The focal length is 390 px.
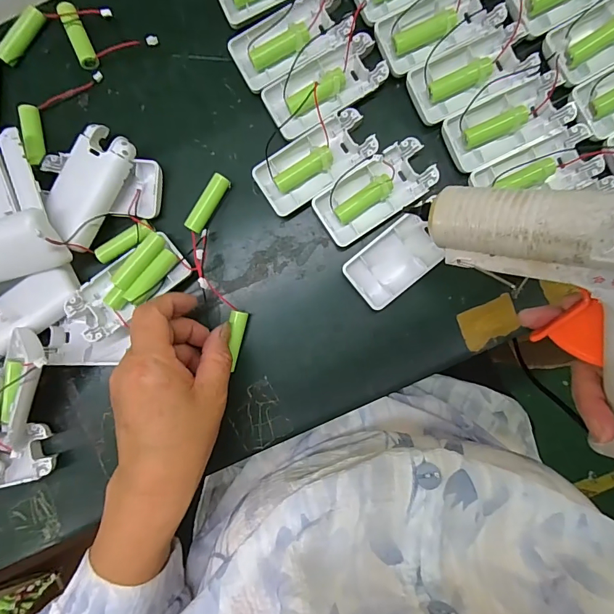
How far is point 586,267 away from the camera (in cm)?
20.7

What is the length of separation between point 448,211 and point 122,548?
0.290 meters

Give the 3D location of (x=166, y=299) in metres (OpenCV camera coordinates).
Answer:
(-0.097, -0.005, 0.273)

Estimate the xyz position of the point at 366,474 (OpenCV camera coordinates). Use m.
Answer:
(0.031, 0.088, 0.207)

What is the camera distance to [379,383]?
1.057 ft

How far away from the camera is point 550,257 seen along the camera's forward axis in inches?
8.45

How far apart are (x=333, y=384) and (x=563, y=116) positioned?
0.269m

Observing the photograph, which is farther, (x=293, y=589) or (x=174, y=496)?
(x=174, y=496)

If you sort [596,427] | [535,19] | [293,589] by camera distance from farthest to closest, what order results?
1. [535,19]
2. [596,427]
3. [293,589]

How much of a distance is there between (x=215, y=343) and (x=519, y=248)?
0.208m

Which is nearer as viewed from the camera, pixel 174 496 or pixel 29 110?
pixel 174 496

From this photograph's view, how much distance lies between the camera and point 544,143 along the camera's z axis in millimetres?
300

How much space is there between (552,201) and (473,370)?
0.326 meters

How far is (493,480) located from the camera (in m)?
0.210

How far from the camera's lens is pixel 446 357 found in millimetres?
318

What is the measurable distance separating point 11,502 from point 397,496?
0.331m

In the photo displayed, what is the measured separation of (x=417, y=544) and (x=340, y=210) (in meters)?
0.225

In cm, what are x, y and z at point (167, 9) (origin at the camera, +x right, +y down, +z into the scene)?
(-11.5, -24.6, 32.7)

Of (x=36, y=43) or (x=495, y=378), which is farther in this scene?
(x=495, y=378)

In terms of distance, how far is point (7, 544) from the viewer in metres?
0.334

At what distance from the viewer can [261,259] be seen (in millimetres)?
324

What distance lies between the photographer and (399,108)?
1.027 ft

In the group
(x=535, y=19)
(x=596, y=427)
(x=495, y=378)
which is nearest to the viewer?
(x=596, y=427)
